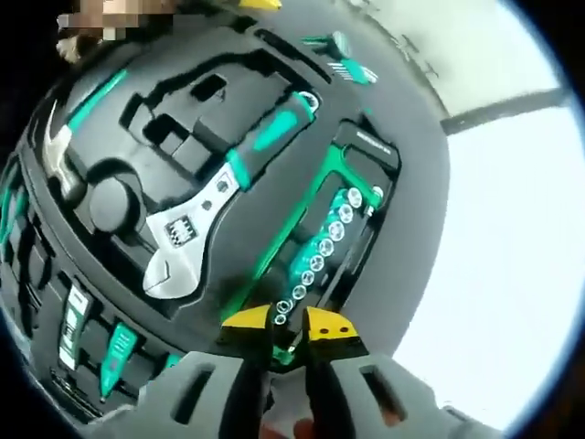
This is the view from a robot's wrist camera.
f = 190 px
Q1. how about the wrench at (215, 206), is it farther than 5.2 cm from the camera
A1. Yep.

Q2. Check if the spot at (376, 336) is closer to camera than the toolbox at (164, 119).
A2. Nope.

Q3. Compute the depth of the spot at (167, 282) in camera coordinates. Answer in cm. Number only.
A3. 9.5

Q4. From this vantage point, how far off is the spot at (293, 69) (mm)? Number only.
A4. 144

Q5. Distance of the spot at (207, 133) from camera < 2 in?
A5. Nope.

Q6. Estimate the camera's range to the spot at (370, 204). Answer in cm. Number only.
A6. 17.8

